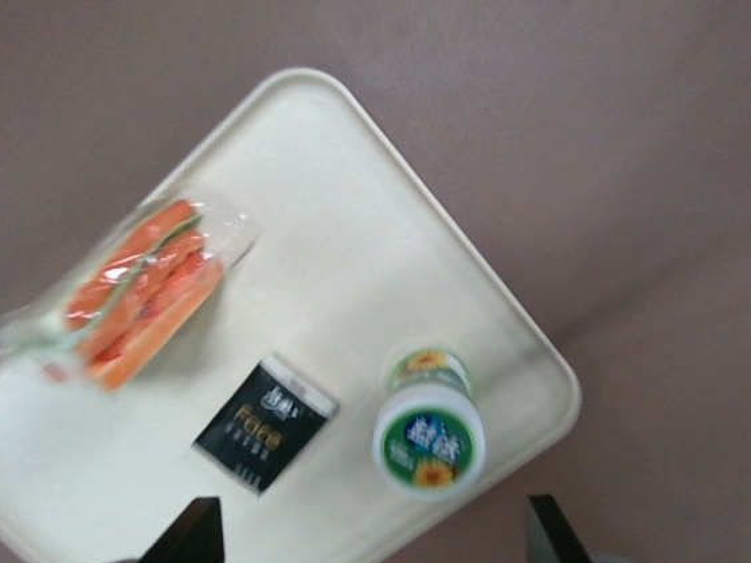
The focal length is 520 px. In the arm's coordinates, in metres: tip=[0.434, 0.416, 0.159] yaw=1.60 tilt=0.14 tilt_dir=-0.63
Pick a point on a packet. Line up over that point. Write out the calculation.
Packet: pixel (97, 328)
Spot straight below the gripper: (410, 381)
Error right in the image ≈ -0.138 m
Error up in the image ≈ 0.035 m
Image right, in the arm's axes = (cos(yaw), sin(yaw)) = (cos(1.60), sin(1.60)) = (-0.029, 1.000)
Image up, in the arm's axes = (-sin(yaw), cos(yaw)) = (-1.000, -0.029)
Move = error right × image right + error up × image up = -0.138 × (-0.029, 1.000) + 0.035 × (-1.000, -0.029) = (-0.031, -0.139) m
New position = tip + move = (0.434, 0.416) + (-0.031, -0.139) = (0.403, 0.277) m
Length of the move = √((-0.031)² + (-0.139)²) = 0.142 m
Lined up to begin with (within 0.02 m)? 0.142 ≥ 0.02, so no
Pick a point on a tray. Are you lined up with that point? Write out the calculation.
Tray: pixel (359, 274)
Spot straight below the gripper: (410, 381)
Error right in the image ≈ -0.037 m
Error up in the image ≈ 0.043 m
Image right, in the arm's axes = (cos(yaw), sin(yaw)) = (cos(1.60), sin(1.60)) = (-0.029, 1.000)
Image up, in the arm's axes = (-sin(yaw), cos(yaw)) = (-1.000, -0.029)
Move = error right × image right + error up × image up = -0.037 × (-0.029, 1.000) + 0.043 × (-1.000, -0.029) = (-0.042, -0.038) m
New position = tip + move = (0.434, 0.416) + (-0.042, -0.038) = (0.392, 0.378) m
Length of the move = √((-0.042)² + (-0.038)²) = 0.057 m
Lined up (within 0.02 m)? 0.057 ≥ 0.02, so no
